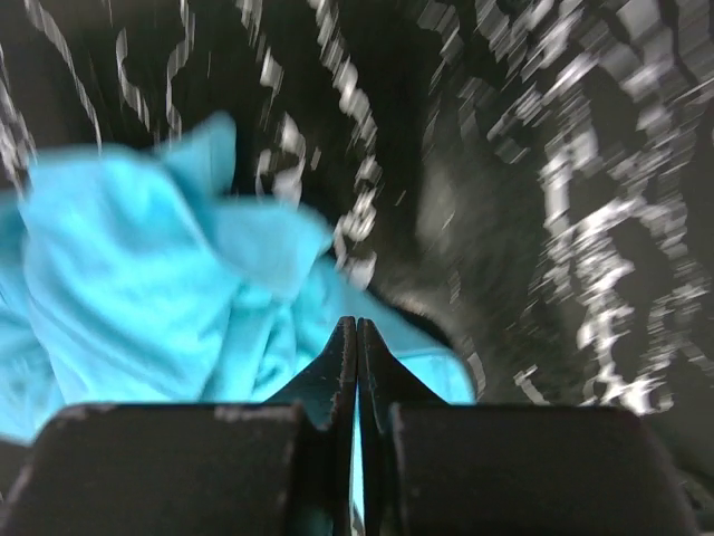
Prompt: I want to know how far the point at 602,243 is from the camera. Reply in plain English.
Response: In this image, the depth of the point at 602,243 is roughly 24.4 centimetres.

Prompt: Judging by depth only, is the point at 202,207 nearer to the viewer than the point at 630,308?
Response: Yes

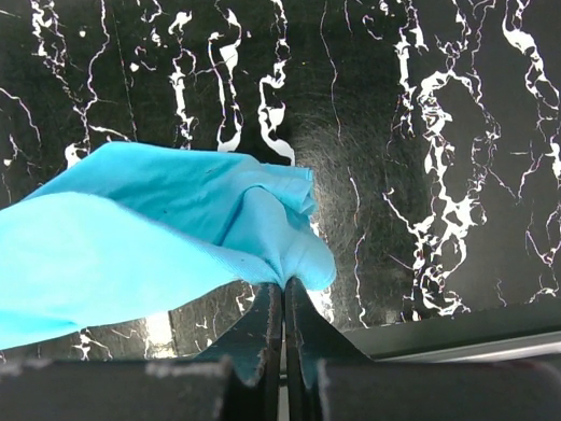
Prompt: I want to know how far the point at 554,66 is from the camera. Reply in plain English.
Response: In this image, the depth of the point at 554,66 is roughly 36.0 centimetres.

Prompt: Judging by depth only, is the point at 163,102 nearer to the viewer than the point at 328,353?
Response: No

